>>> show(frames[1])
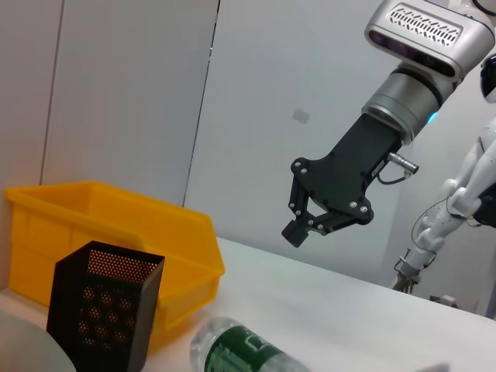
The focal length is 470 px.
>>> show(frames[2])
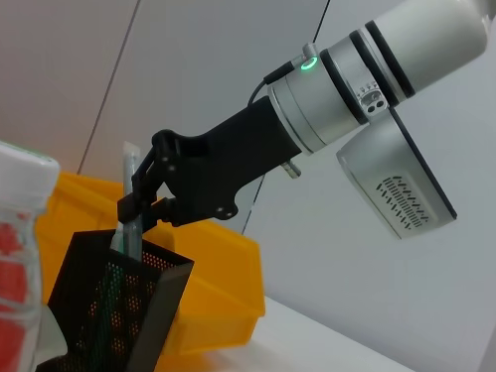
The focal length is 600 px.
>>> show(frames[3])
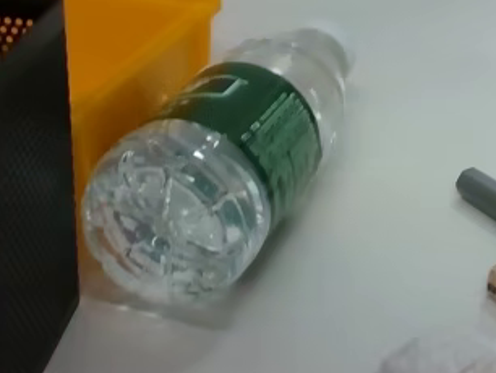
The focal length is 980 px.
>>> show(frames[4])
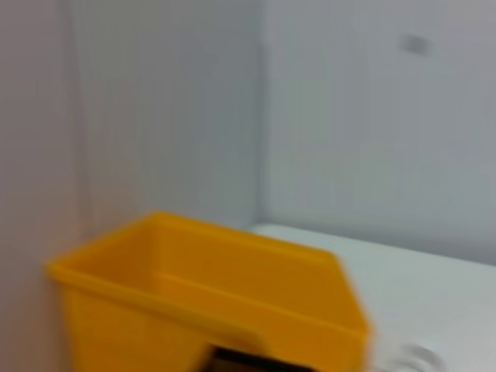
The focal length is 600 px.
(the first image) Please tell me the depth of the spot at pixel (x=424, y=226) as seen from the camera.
201.7 centimeters
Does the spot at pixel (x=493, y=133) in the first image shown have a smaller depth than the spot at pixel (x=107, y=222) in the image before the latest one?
no
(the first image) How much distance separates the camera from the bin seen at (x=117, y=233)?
46.0 centimeters
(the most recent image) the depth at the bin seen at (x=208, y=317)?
39.8 centimeters
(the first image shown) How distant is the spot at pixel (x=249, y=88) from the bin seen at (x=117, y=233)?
52.6 centimeters
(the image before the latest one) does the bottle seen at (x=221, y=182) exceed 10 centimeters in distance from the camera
yes
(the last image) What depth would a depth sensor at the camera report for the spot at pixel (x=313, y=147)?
85.7 centimeters
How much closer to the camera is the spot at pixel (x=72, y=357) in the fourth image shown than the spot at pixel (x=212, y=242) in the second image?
13.6 centimeters
